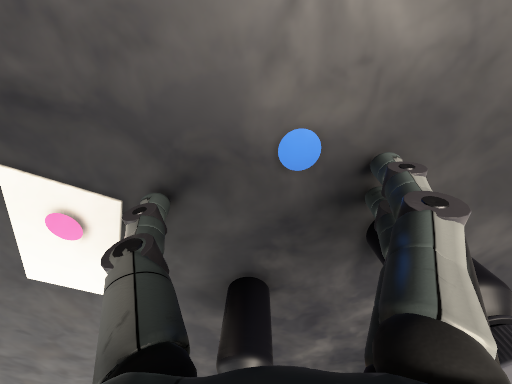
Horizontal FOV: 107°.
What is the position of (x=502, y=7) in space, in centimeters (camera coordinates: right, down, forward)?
(11.3, -8.5, 8.7)

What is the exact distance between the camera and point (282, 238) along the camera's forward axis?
15.4cm

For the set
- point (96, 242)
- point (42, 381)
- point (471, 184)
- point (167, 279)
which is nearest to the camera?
point (167, 279)

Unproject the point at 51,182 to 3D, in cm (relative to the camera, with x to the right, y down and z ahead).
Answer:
(-13.9, -0.6, 13.0)

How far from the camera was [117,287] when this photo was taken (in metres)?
0.06

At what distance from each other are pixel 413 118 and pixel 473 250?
135 mm

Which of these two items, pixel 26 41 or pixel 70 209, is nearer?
pixel 26 41

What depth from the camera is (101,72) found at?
10.1 centimetres

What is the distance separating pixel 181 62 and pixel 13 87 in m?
0.10

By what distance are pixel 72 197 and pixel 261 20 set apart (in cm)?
16.4

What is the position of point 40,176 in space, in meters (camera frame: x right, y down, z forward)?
(-0.146, -0.011, 0.129)

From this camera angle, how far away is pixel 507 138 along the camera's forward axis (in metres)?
0.12

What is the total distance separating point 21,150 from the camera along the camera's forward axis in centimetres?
12.2

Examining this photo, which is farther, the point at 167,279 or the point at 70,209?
the point at 70,209

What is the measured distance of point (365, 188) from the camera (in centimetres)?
13.2

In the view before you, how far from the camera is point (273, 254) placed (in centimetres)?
16.2

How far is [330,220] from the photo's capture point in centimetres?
14.5

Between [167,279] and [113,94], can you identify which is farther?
[113,94]

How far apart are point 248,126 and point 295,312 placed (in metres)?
0.19

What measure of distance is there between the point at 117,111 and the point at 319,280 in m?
0.20

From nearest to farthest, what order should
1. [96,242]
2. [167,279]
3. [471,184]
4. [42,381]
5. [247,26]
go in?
[167,279]
[247,26]
[471,184]
[96,242]
[42,381]

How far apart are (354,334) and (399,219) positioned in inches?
8.99

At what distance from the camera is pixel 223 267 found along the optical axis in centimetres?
17.1
